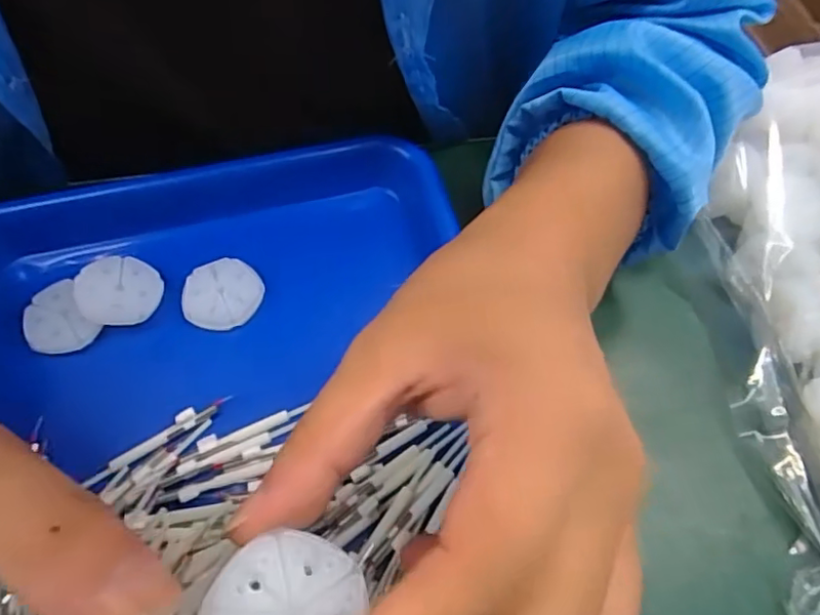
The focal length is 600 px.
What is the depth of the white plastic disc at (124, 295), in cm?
28.9
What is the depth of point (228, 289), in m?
0.291
